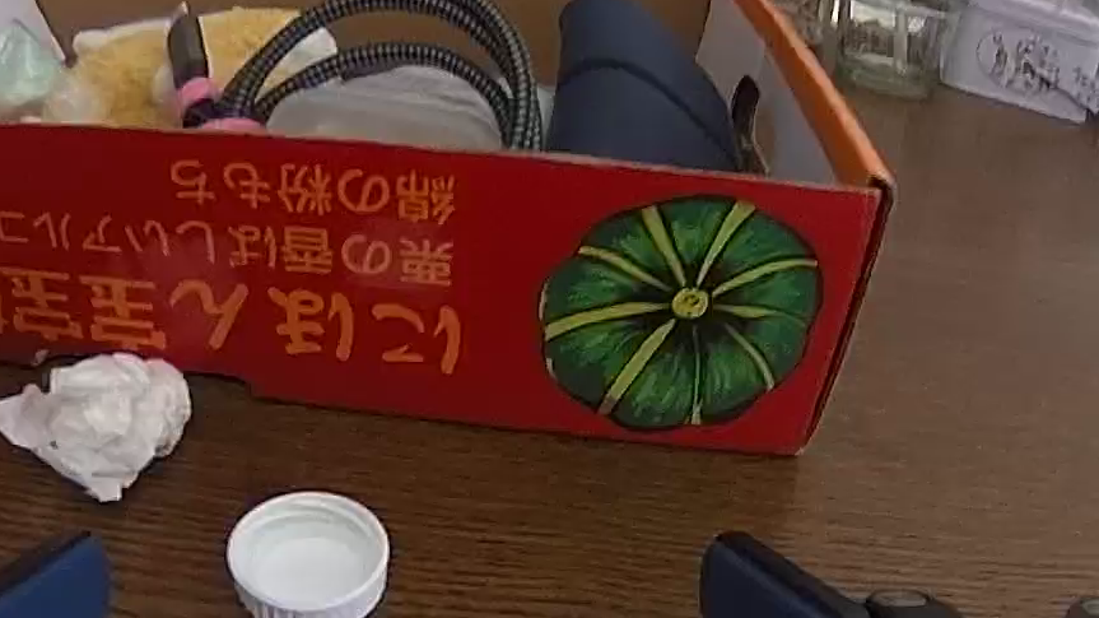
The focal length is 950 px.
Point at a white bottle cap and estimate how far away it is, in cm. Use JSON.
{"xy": [307, 560], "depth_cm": 17.4}
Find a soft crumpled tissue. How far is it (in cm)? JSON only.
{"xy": [97, 419], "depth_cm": 19.3}
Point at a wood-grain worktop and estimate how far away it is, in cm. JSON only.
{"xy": [1044, 477], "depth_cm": 20.6}
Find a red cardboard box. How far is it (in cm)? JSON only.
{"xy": [280, 288], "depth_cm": 20.7}
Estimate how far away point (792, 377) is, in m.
0.200
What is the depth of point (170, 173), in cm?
19.4
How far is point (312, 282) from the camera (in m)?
0.204
